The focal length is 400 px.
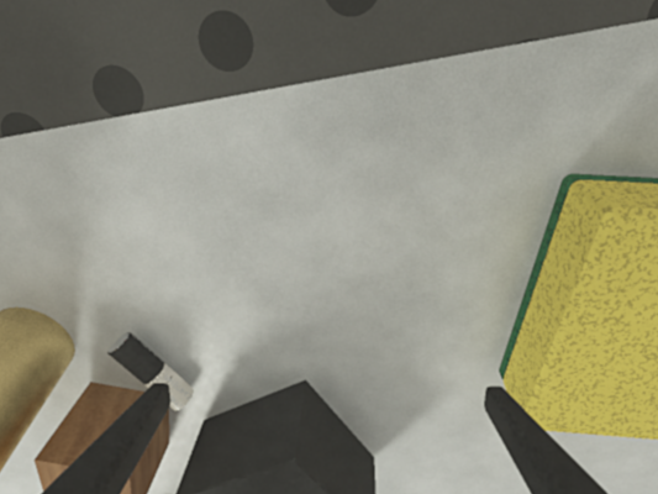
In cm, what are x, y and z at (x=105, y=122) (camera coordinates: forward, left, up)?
(15.6, 9.0, 5.0)

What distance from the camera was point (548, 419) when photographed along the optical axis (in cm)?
18.0

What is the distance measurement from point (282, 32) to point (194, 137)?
5.4cm

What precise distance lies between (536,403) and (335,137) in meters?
0.142

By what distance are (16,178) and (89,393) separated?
0.129 m

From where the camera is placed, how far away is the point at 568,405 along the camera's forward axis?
0.572ft

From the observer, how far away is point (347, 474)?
0.721 ft

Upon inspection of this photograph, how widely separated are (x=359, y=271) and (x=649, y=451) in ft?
0.689

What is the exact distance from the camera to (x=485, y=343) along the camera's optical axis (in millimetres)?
204

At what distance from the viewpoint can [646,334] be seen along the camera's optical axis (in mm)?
152

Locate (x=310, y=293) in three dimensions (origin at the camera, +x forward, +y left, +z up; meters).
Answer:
(0.194, 0.009, -0.022)

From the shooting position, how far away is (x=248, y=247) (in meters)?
0.183

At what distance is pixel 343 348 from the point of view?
0.695 ft

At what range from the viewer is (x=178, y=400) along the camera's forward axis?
0.726 feet
